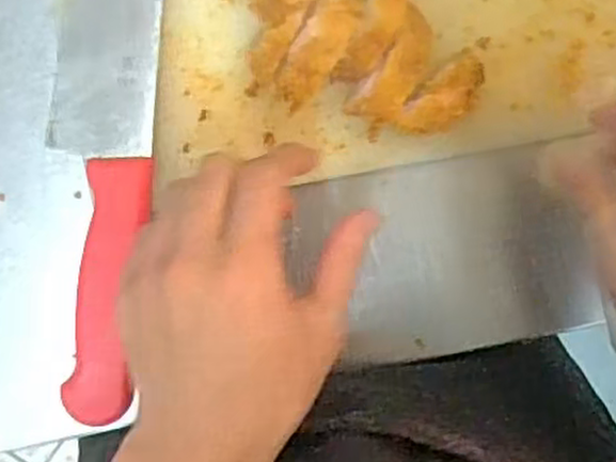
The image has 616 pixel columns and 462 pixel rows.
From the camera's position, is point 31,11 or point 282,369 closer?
point 282,369

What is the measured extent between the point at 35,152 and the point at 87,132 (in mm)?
30

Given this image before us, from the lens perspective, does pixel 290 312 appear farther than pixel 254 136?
No

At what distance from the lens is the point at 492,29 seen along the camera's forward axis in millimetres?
404

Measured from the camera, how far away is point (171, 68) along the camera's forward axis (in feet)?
1.309

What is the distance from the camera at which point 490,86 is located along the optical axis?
1.350 feet

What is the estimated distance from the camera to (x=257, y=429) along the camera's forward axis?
0.308 metres

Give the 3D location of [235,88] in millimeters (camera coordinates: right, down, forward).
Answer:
(-37, -73, 404)

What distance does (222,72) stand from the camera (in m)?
0.402

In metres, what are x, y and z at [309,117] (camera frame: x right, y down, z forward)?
(0.001, -0.058, 0.408)

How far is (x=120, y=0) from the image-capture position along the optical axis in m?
0.397

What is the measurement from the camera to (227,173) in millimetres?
321

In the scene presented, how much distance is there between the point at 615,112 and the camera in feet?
1.188

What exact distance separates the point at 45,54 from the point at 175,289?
0.567 ft

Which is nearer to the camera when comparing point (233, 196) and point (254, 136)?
point (233, 196)

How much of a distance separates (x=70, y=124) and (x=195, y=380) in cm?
17.4

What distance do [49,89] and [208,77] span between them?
0.082m

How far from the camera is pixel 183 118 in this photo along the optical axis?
0.404 m

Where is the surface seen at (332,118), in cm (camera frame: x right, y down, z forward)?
(1.3, -5.8, 40.9)

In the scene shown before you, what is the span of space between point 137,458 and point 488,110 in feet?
0.797

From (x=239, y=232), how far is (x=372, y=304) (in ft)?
0.487
